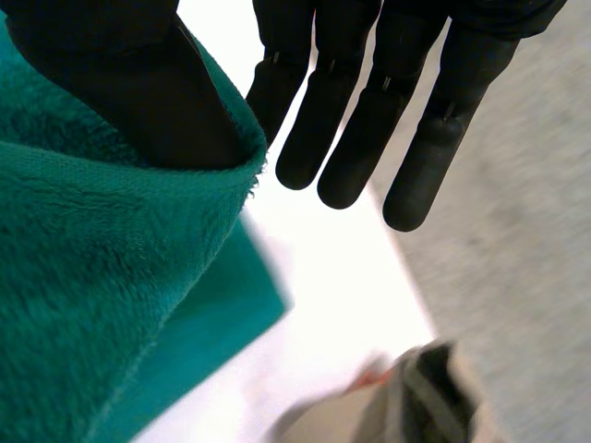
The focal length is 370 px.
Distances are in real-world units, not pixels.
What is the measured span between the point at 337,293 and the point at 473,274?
0.869 feet

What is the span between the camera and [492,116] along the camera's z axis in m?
0.477

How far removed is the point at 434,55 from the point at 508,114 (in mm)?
130

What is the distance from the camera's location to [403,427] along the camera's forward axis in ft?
0.603

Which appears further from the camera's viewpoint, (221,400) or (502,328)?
(502,328)

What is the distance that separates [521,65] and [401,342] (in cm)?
37.7

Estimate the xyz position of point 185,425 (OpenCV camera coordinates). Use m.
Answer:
(-0.053, 0.103, 0.180)

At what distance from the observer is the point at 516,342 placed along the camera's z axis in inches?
19.32

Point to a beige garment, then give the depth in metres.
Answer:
(397, 410), 0.202 metres

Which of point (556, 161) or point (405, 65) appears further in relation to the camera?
point (556, 161)

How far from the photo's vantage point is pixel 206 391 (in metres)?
0.196

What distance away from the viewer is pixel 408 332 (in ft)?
1.511

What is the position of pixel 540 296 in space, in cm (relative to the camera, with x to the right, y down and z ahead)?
(32.5, 10.2, 47.1)

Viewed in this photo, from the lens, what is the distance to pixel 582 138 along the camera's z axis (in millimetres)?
433

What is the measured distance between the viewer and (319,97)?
0.438 feet

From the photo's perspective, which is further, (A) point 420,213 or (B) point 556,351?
(B) point 556,351

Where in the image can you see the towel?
(93, 295)

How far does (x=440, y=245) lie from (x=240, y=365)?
397mm

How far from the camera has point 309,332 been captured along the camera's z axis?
0.290 m
